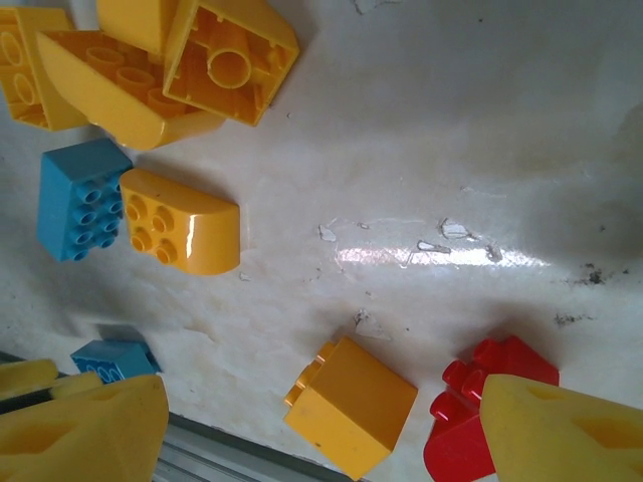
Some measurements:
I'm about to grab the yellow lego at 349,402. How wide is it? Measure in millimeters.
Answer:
Approximately 43 millimeters
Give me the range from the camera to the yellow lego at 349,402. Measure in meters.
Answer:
Approximately 0.148 meters
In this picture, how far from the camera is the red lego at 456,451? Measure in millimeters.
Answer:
Approximately 123 millimeters
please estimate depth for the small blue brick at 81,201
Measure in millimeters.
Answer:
Approximately 183 millimeters
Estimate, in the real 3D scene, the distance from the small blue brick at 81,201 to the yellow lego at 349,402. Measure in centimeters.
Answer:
Approximately 15.0 centimeters
